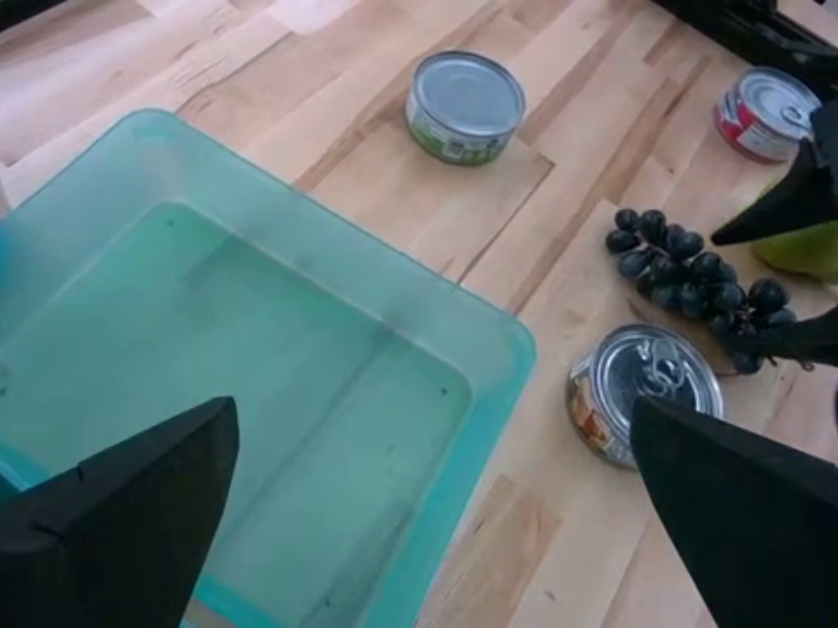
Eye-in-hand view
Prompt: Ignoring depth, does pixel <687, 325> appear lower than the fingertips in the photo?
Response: No

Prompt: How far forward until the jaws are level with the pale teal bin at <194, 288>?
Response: 228 millimeters

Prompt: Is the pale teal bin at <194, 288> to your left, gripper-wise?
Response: Yes

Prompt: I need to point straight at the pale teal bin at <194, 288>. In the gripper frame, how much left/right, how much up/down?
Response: Left: 127 millimeters, down: 43 millimeters

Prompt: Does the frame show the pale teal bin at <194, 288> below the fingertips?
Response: No

